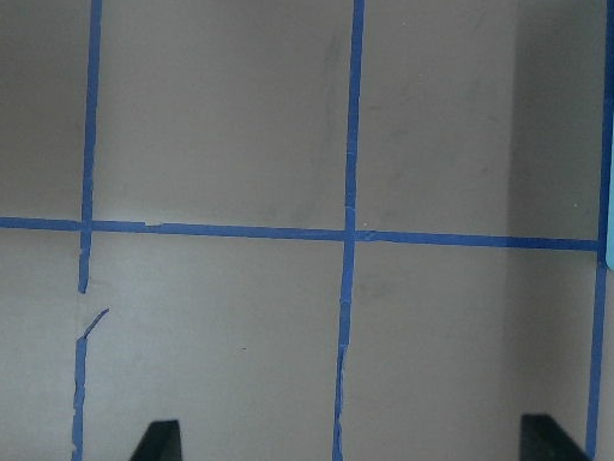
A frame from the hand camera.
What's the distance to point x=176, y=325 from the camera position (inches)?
20.7 in.
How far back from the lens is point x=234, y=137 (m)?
0.521 m.
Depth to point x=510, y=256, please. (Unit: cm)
52.6 cm.
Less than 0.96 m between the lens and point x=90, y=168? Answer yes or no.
Yes.
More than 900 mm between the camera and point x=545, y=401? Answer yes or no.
No.
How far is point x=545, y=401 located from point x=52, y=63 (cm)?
56.1 cm.
